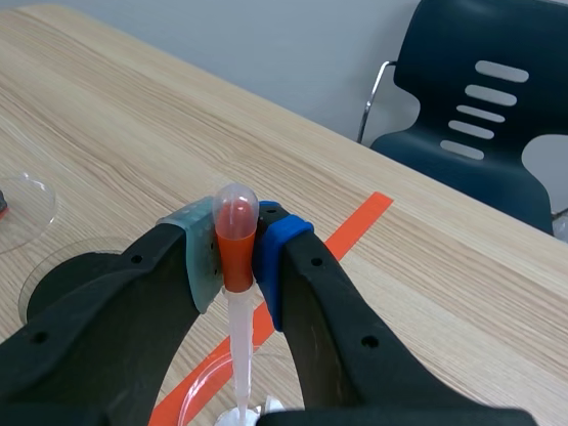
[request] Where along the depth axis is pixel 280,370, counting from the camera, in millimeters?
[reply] 250mm, roughly.
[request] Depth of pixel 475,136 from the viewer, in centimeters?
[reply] Looks like 101.6cm.
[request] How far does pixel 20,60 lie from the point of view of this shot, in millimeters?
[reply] Its depth is about 506mm.
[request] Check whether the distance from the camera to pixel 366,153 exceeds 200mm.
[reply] Yep
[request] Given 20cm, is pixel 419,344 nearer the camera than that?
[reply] Nope
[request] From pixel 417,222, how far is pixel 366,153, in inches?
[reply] roughly 4.4in
